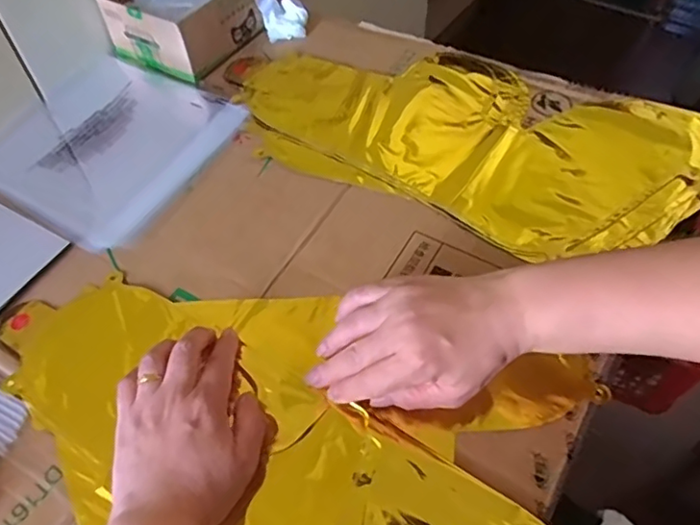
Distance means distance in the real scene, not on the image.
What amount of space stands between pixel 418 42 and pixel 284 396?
0.42 m

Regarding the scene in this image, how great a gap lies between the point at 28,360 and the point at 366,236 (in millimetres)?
286

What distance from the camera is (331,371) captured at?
0.40 meters

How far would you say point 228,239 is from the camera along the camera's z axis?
49.6 cm

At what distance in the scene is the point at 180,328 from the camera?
0.45m

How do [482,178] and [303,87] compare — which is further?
[303,87]

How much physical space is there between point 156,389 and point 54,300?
153mm

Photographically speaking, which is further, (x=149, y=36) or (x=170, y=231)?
(x=149, y=36)

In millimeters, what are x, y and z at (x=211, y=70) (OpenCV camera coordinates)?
(-154, -212, 632)

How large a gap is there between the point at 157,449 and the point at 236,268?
17.1 cm

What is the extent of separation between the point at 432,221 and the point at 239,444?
0.25 metres

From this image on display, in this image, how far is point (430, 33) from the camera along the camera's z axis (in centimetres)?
220.5

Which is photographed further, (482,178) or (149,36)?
(149,36)

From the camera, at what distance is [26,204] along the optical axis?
51.3 centimetres

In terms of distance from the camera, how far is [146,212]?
516 mm

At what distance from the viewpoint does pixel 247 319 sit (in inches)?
17.68

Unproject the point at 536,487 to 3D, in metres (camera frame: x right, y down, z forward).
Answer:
(0.118, 0.143, 0.378)

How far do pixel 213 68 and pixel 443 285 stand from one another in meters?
0.40

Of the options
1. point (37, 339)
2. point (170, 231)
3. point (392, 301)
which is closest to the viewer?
point (392, 301)

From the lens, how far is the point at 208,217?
1.678 ft

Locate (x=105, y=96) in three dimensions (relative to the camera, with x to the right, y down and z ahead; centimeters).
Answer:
(-26.6, -18.1, 61.4)

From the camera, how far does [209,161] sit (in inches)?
21.75

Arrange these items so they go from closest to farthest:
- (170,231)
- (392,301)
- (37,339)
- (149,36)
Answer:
(392,301) < (37,339) < (170,231) < (149,36)
